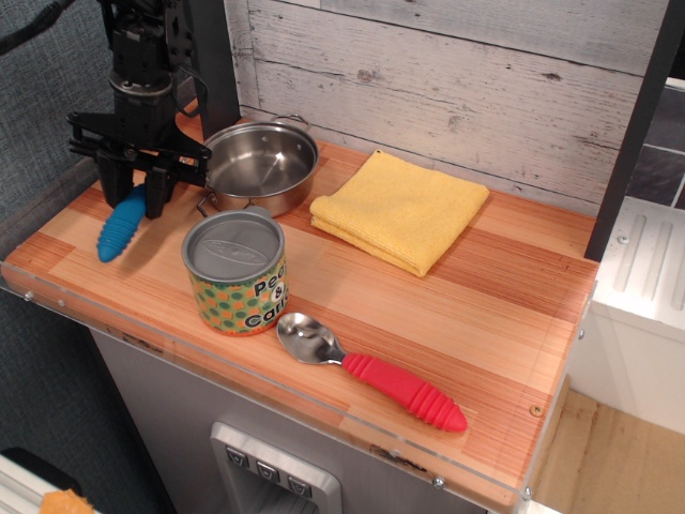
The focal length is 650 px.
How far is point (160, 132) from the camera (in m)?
0.46
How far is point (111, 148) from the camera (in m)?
0.47
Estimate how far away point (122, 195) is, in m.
0.50
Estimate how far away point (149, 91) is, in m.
0.42
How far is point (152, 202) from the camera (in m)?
0.48
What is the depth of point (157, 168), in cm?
46.4
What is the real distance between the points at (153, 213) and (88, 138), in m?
0.07
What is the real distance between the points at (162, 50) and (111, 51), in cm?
3.7
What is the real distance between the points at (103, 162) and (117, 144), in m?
0.02
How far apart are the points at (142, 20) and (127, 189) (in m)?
0.14
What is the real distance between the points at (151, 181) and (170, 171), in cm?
1.7
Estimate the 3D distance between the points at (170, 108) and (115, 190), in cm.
7.4
